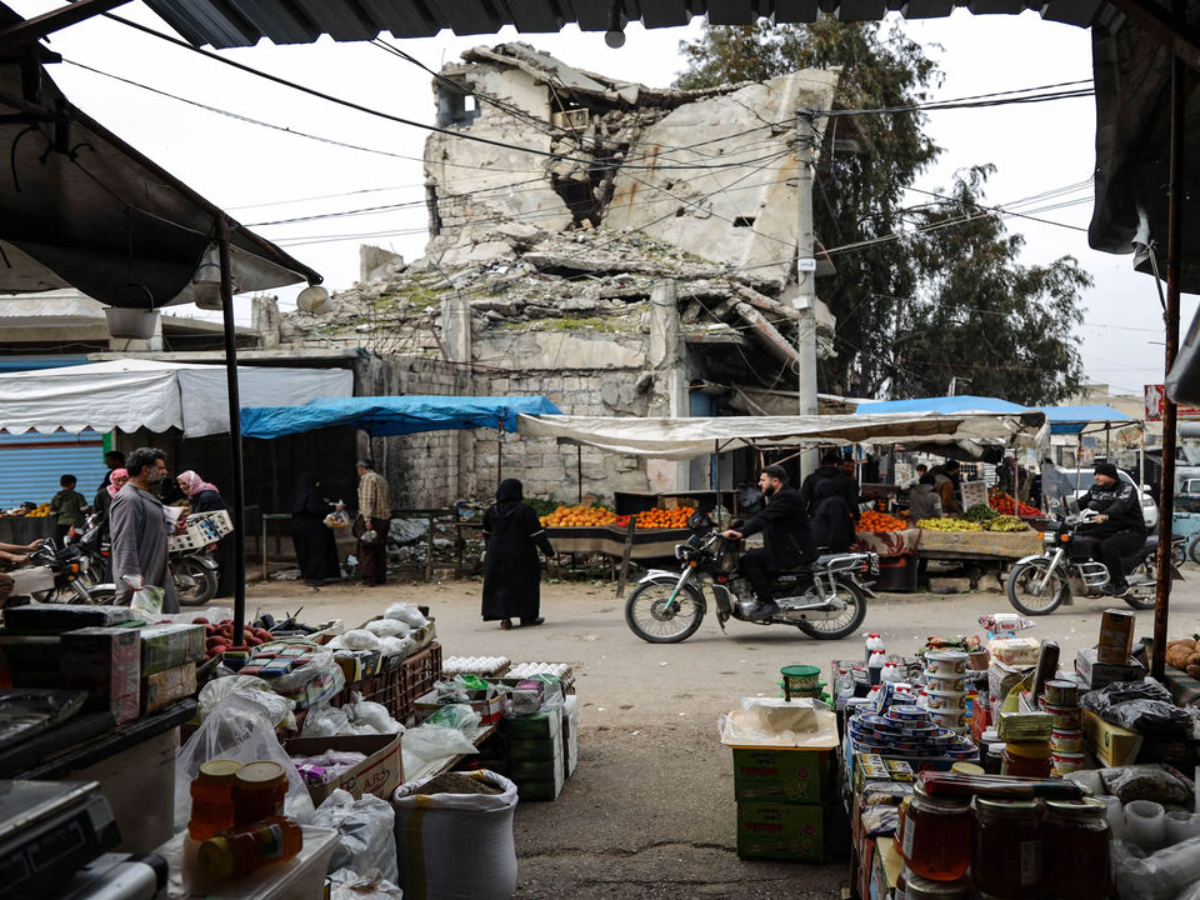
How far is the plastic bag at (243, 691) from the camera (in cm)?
374.4
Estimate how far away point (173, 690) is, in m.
2.750
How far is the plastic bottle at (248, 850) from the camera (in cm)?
229.5
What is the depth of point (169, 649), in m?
2.754
